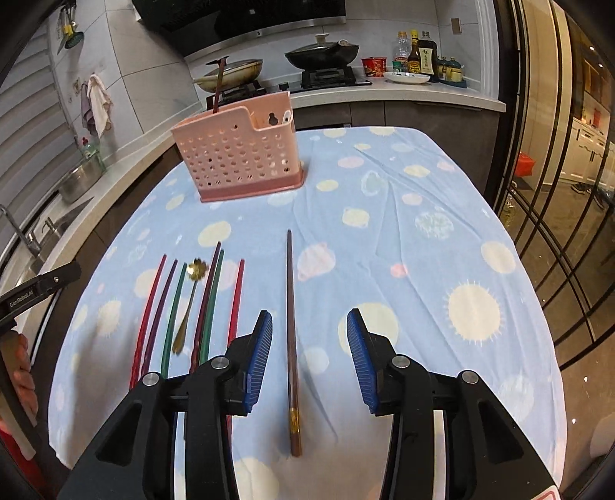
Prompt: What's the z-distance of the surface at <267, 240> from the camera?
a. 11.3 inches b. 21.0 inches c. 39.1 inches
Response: a

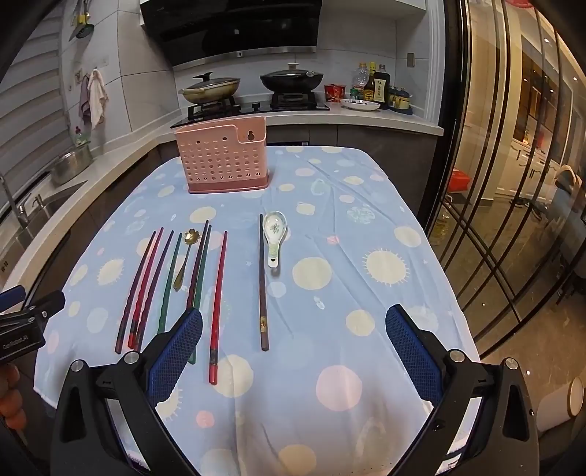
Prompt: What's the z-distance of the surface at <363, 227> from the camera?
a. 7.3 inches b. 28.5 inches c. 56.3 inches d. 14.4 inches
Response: d

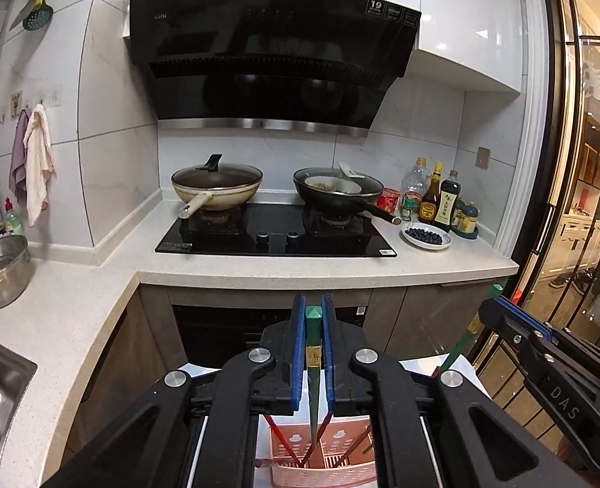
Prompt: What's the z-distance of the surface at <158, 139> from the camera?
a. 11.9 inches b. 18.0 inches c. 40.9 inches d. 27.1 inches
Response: c

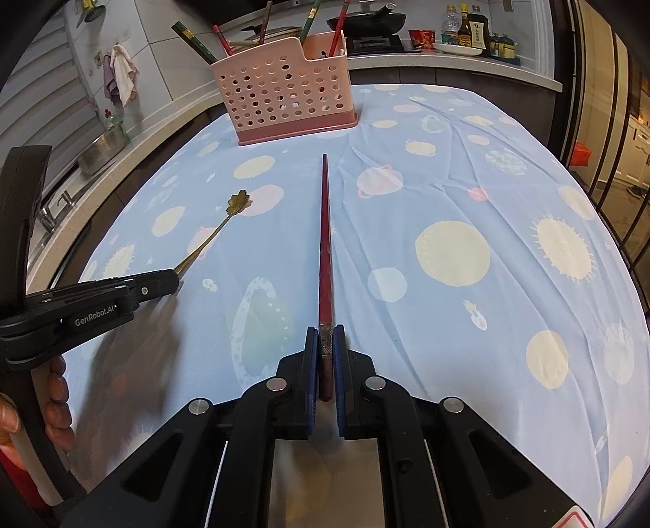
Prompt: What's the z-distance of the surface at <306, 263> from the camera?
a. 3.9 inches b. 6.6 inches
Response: b

